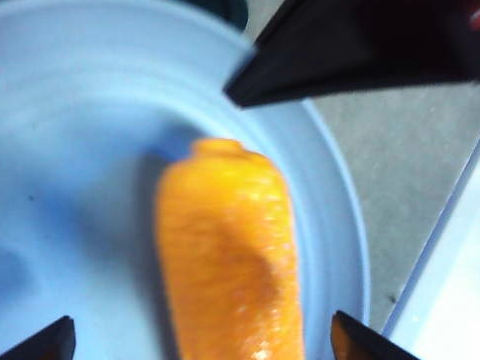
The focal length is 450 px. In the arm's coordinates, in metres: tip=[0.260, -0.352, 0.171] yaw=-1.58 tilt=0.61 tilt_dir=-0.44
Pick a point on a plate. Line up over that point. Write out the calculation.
Plate: pixel (40, 110)
Where the gripper would land: (166, 319)
Offset right in the image ≈ -0.052 m
Offset up in the image ≈ 0.080 m
Image right, in the arm's axes = (cos(yaw), sin(yaw)) = (cos(-1.58), sin(-1.58)) = (-0.009, -1.000)
Image up, in the arm's axes = (-sin(yaw), cos(yaw)) = (1.000, -0.009)
Move = offset right × image right + offset up × image up = -0.052 × (-0.009, -1.000) + 0.080 × (1.000, -0.009) = (0.080, 0.051) m
Target = tip + move = (0.260, -0.352) + (0.080, 0.051) = (0.340, -0.301) m
Distance to move = √(0.080² + 0.051²) = 0.095 m
Lined up already (within 0.02 m)? 0.095 ≥ 0.02, so no
